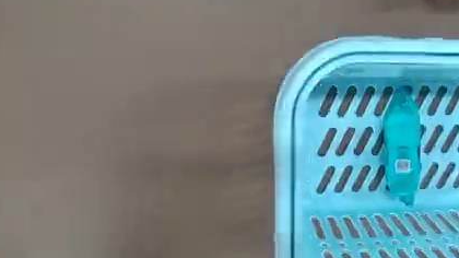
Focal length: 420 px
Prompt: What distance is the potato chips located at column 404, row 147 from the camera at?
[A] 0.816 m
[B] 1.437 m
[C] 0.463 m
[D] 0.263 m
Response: C

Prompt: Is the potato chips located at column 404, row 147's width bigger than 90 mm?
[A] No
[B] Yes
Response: A

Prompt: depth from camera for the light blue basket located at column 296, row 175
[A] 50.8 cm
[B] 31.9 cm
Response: B

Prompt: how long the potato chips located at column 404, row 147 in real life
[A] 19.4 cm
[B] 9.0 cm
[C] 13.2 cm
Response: C

